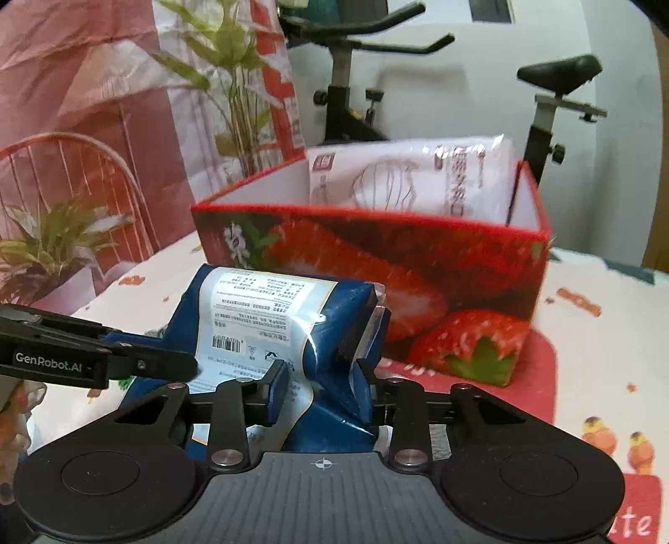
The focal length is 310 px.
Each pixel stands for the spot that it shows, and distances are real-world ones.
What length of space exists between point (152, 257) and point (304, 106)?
0.898m

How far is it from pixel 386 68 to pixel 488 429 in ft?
3.986

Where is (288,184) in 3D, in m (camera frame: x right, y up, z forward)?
(-0.043, 0.146, 0.404)

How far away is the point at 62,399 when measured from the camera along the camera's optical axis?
259 mm

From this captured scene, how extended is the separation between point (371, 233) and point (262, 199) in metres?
0.214

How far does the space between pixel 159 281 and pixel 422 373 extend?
1.334ft

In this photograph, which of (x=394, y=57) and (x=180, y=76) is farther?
(x=394, y=57)

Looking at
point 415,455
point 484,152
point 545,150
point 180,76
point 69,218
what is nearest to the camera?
point 415,455

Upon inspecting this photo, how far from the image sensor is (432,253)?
0.181 m

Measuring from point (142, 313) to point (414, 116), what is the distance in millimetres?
1054

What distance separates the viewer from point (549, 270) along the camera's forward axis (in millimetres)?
316

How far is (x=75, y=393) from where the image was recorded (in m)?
0.266

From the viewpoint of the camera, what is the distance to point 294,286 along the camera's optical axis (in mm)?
161

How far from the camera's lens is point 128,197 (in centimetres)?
47.3

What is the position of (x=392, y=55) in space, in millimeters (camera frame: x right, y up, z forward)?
(262, 854, 866)

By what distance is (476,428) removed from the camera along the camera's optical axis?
0.205ft

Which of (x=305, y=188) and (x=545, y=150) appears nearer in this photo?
(x=305, y=188)

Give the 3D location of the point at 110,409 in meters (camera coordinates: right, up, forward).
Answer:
(-0.211, -0.118, 0.246)

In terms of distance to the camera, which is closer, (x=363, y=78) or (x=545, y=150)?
(x=545, y=150)

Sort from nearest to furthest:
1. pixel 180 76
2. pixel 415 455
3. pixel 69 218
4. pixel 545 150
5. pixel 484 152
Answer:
pixel 415 455 < pixel 484 152 < pixel 69 218 < pixel 180 76 < pixel 545 150

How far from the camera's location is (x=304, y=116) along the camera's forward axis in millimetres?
1077

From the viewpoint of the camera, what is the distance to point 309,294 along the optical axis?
0.155 m

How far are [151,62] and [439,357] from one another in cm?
66.5
